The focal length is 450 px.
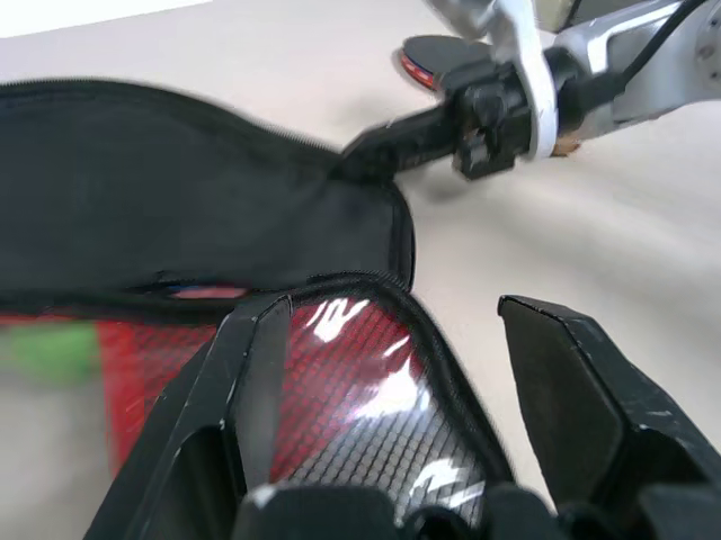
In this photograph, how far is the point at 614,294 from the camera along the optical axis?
24.2cm

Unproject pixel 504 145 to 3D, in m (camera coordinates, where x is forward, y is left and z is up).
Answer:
(0.229, -0.074, 0.066)

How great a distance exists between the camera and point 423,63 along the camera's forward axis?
0.43 meters

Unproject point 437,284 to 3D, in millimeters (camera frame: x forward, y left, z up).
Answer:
(223, -39, -6)

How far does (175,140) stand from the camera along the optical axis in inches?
10.92

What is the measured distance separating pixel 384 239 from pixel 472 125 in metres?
0.07

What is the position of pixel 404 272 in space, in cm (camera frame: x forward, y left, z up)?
(22.0, -2.2, 0.0)

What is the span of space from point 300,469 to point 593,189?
28.1 cm

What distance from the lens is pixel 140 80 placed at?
0.32 m

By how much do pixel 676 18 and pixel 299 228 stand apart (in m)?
0.21

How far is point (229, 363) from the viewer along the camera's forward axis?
0.07 m

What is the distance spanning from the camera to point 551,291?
232 mm

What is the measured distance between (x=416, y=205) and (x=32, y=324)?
20.0 cm

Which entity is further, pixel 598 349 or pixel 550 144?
pixel 550 144

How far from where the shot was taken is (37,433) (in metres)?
0.14

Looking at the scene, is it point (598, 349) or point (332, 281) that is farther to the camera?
point (332, 281)

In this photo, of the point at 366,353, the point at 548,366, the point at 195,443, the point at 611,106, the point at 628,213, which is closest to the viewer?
the point at 195,443

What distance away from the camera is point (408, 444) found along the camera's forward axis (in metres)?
0.16

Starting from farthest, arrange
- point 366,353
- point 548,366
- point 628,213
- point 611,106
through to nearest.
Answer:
point 628,213 → point 611,106 → point 366,353 → point 548,366

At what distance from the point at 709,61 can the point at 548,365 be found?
0.22 metres

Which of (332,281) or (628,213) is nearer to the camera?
(332,281)

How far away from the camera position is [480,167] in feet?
0.79

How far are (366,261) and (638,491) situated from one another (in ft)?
0.55
